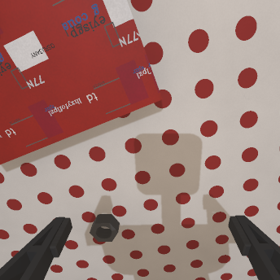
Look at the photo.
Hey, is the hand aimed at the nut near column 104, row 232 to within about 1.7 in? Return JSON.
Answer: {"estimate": false}
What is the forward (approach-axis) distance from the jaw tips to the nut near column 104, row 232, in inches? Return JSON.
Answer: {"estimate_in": 2}
